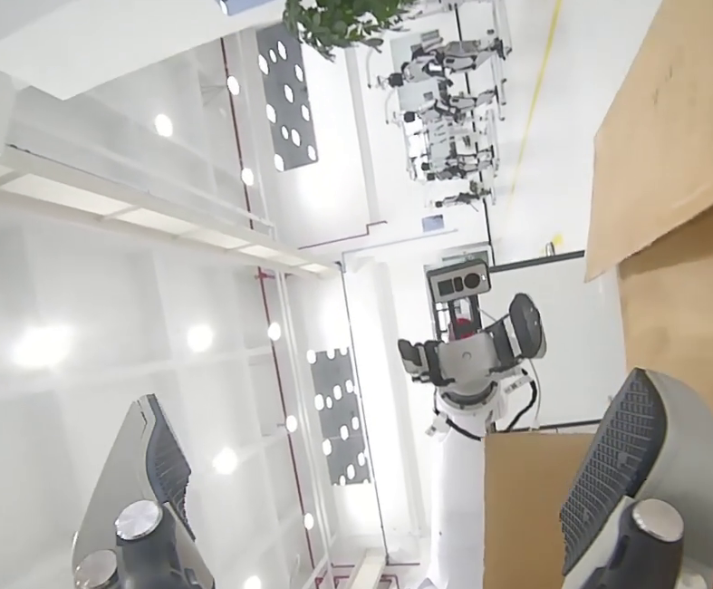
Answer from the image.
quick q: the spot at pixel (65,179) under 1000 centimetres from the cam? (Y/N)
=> Y
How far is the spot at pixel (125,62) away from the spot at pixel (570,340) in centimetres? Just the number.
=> 461
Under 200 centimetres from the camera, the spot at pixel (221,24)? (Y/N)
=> N
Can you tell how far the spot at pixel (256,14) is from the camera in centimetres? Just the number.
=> 367
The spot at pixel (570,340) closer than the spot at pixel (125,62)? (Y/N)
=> Y
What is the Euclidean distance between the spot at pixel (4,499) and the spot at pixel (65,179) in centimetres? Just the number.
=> 354
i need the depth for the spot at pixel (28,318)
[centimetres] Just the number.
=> 547
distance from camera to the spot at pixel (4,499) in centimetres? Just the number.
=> 469
